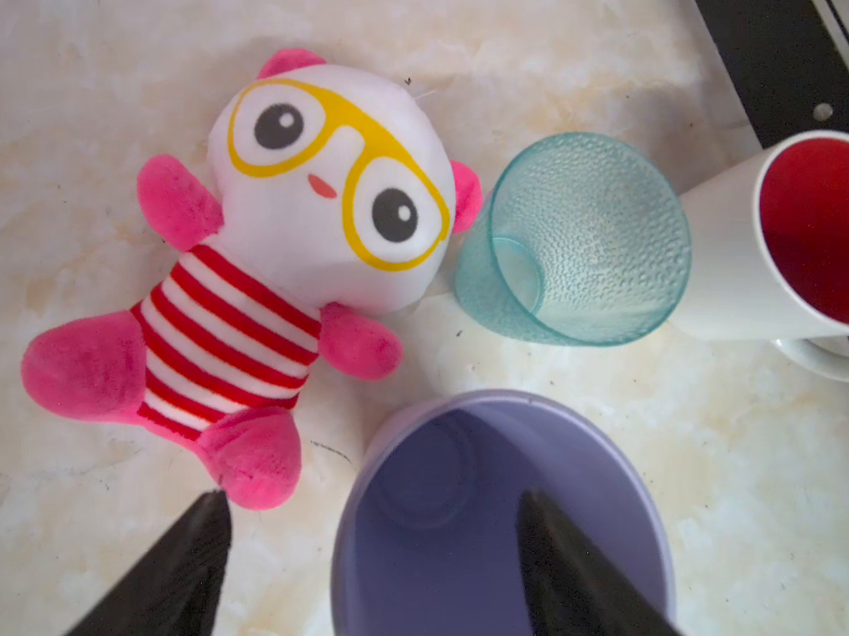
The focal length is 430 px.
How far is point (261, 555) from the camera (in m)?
0.218
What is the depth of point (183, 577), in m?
0.075
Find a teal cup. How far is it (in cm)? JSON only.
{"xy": [578, 239], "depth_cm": 21.6}
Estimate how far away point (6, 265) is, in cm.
23.7
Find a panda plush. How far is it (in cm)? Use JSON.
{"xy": [282, 226], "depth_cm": 17.0}
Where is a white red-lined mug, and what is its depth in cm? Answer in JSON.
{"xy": [835, 239], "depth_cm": 21.5}
